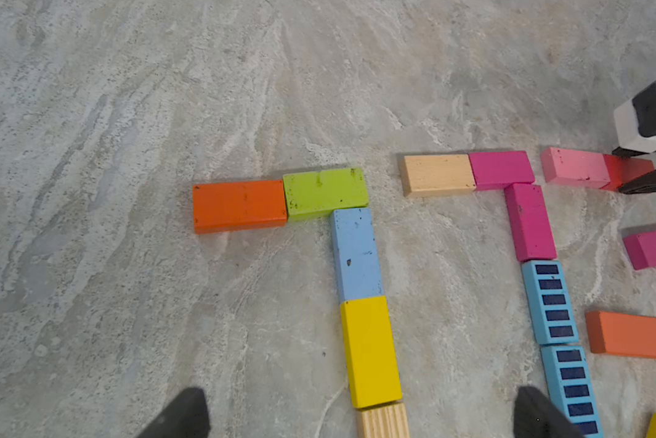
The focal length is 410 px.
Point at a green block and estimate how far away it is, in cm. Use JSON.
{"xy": [319, 193], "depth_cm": 30.1}
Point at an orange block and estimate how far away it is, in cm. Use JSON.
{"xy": [233, 205], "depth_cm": 28.2}
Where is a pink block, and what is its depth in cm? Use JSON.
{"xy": [525, 195], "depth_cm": 35.1}
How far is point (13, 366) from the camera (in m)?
0.231
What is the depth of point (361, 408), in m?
0.257
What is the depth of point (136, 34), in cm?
33.0
